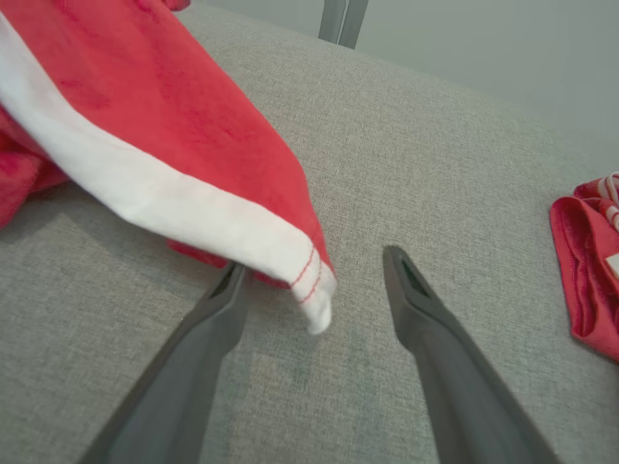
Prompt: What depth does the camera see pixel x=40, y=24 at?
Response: 12.0 centimetres.

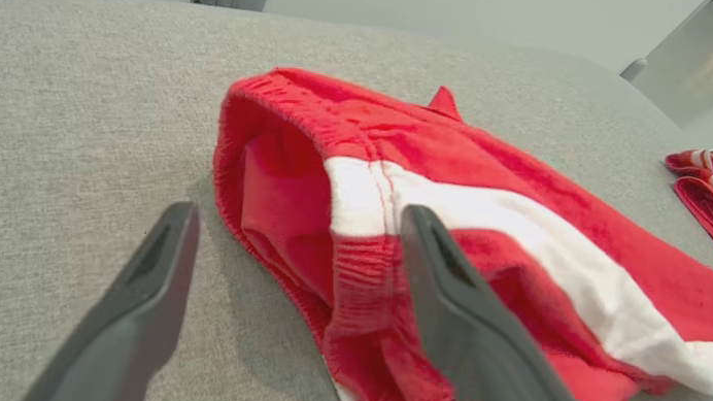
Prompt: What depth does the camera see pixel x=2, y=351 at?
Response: 14.1 centimetres.

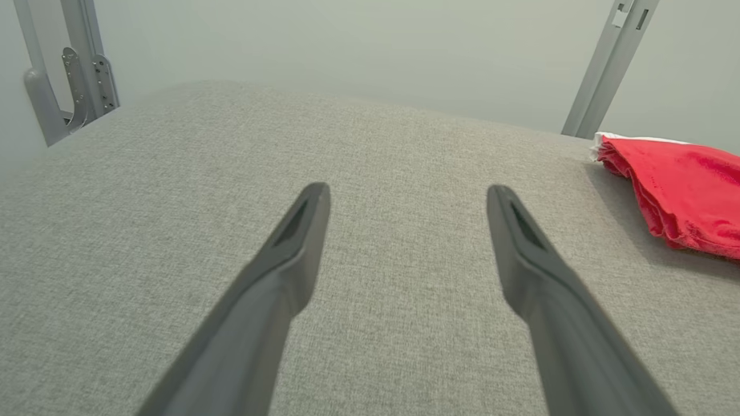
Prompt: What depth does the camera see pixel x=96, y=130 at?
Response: 37.4 centimetres.

